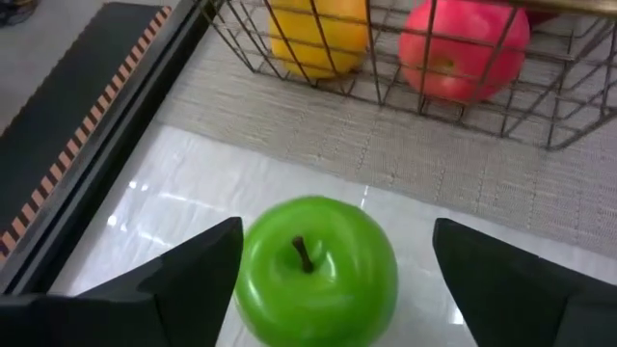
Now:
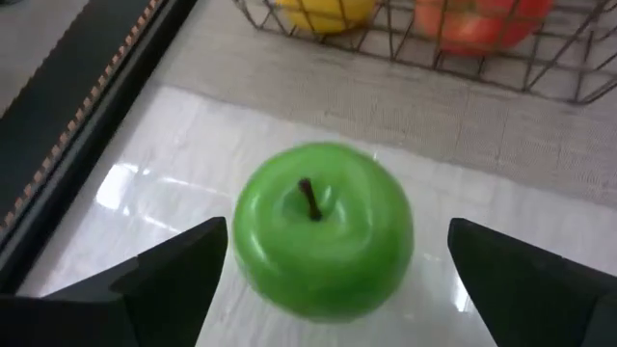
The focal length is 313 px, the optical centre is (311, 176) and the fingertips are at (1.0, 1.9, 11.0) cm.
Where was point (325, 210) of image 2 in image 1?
[316, 262]
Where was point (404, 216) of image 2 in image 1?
[388, 263]
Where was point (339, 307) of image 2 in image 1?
out of view
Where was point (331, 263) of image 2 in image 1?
[321, 312]
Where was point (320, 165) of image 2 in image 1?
[312, 221]
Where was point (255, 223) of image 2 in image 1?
[254, 274]
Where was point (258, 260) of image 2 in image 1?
[256, 308]
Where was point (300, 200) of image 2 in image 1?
[293, 255]
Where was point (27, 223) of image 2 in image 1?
[55, 232]
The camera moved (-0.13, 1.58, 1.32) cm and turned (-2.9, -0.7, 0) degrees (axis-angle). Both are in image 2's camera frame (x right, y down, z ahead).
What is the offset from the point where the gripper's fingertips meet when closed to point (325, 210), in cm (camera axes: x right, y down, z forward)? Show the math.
Same point in image 1: (316, 262)
Lens distortion: small
Without the rotation = (316, 262) rotated by (2.9, 0.7, 0) degrees = (320, 245)
Shift in y = 245 - 210 = 35 px
Pixels from centre = 245 - 176 = 69 px
Depth = (focal length * move down - pixels from centre * move ahead) / shift = (313 * 1.58 - 69 * 1.32) / 35 = (494.54 - 91.08) / 35 = 403.46 / 35 = 11.5 cm
Right of the camera = (x - centre x) * depth / focal length = (325 - 311) * 11.5 / 313 = 0.5 cm
Down from the camera = (y - centre y) * depth / focal length = (210 - 176) * 11.5 / 313 = 1.2 cm
Offset = (right, down, depth) - fingertips = (0.5, 1.2, 11.5) - (1.0, 1.9, 11.0) = (-0.5, -0.7, 0.5) cm
Between the fingers? maybe
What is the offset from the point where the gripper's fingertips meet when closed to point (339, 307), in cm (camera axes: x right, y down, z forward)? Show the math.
Same point in image 1: out of view, so can't triangulate
Depth by eye: about 11.2 cm
Right of the camera = (x - centre x) * depth / focal length = (339 - 311) * 11.2 / 313 = 1.0 cm
Down from the camera = (y - centre y) * depth / focal length = (307 - 176) * 11.2 / 313 = 4.7 cm
Offset = (right, down, depth) - fingertips = (1.0, 4.7, 11.2) - (1.0, 1.9, 11.0) = (0.0, 2.8, 0.2) cm
Between the fingers? no
